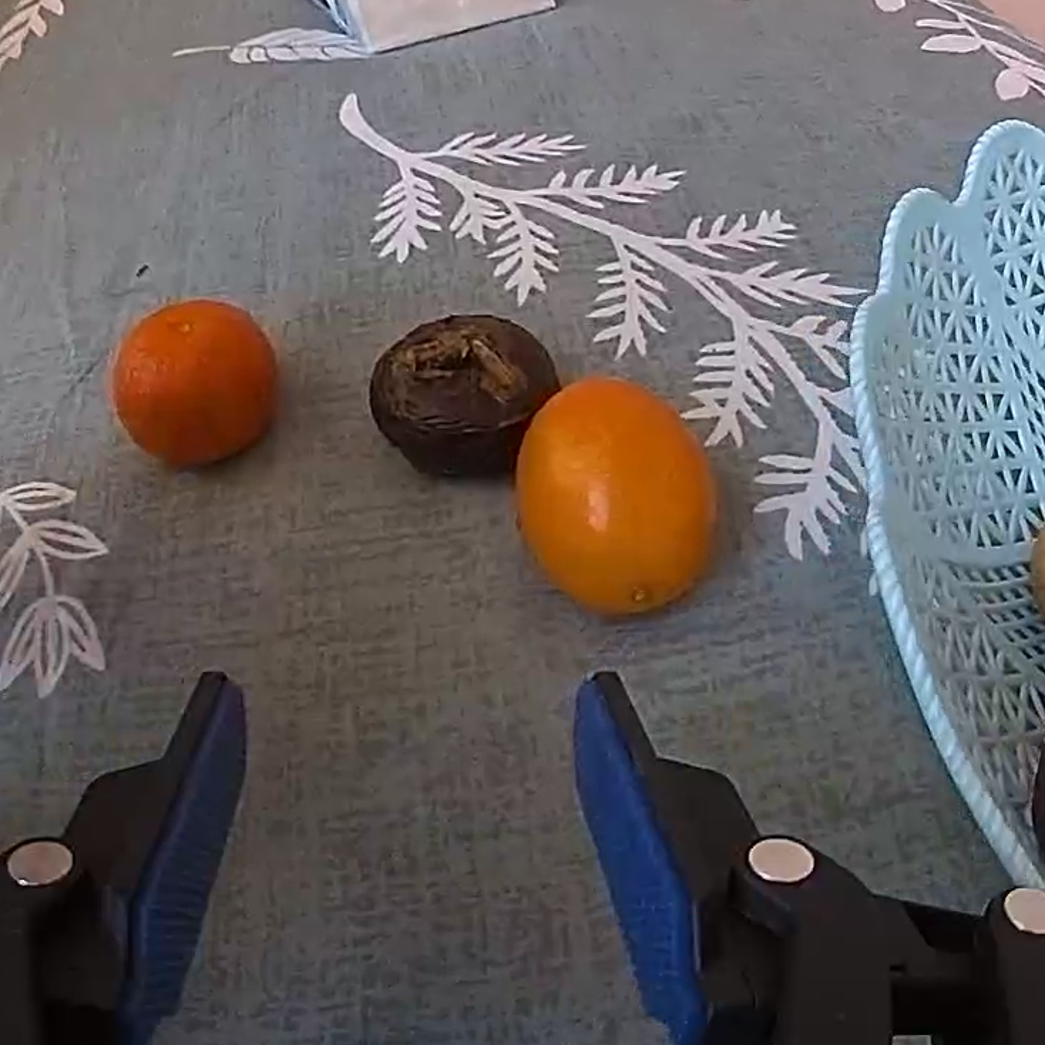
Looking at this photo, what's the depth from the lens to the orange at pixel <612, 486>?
From the lens, the orange at pixel <612, 486> is about 5.8 inches away.
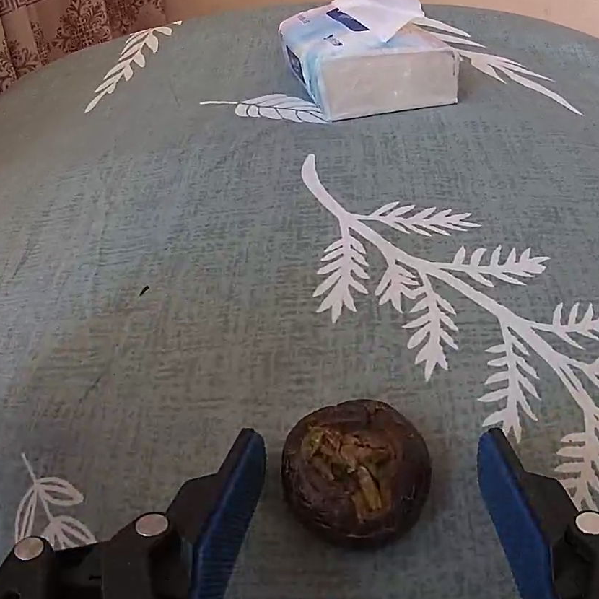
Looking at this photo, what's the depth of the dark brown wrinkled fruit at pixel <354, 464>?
From the lens, the dark brown wrinkled fruit at pixel <354, 464> is about 4.1 inches away.
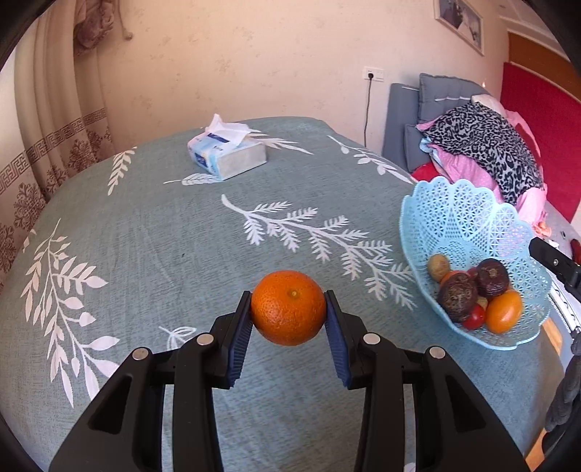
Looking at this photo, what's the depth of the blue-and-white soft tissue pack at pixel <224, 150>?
From the lens, the blue-and-white soft tissue pack at pixel <224, 150> is about 12.1 inches away.
